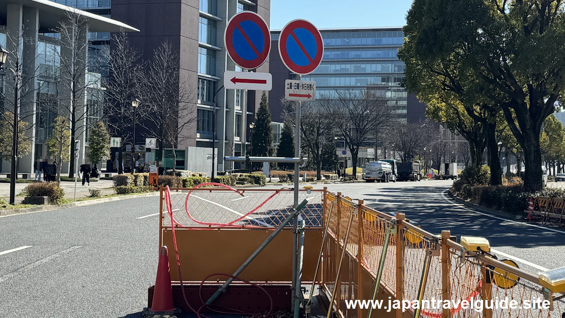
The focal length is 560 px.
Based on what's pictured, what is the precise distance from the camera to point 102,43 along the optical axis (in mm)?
63281

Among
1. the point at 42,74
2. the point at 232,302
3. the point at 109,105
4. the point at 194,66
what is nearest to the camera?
the point at 232,302

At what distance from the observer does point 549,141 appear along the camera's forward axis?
2778 inches

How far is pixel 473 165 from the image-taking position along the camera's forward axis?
37.5 metres

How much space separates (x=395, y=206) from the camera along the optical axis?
22906 mm

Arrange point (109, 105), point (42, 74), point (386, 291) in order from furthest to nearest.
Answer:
point (109, 105)
point (42, 74)
point (386, 291)

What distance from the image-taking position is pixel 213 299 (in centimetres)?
629

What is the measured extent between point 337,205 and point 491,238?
8.22 metres

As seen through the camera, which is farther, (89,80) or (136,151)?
(136,151)

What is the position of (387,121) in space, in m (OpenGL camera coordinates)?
(11.36, 4.04, -60.75)

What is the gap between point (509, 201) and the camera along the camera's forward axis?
19.9 metres

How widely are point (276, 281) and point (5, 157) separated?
117 ft

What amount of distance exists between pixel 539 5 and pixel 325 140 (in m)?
48.0

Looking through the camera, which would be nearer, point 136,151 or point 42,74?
point 42,74

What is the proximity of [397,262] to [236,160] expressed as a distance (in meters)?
2.42

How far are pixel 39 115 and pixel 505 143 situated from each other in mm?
40999

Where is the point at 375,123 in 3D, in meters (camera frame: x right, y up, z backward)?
(10.06, 3.88, -60.41)

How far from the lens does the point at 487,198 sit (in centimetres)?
2300

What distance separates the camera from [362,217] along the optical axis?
4.59 m

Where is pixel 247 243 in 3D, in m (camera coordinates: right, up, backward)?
(-0.40, -0.98, -6.54)

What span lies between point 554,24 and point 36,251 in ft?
67.3

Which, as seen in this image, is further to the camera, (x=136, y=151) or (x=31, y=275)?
(x=136, y=151)

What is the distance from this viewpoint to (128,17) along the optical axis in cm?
6128
